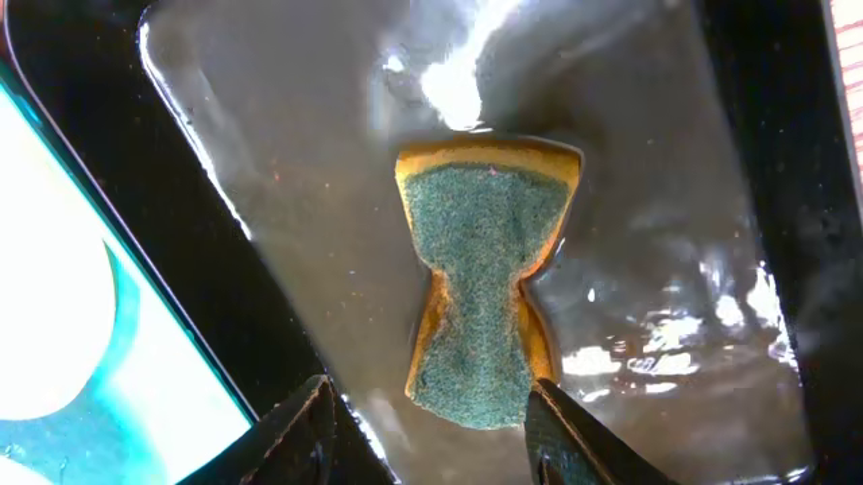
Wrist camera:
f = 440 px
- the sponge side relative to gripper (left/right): right
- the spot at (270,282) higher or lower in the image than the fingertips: higher
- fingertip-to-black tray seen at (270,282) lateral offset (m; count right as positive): -0.065
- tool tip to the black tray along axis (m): 0.083
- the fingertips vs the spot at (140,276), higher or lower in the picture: lower
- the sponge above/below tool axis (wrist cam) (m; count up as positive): 0.008
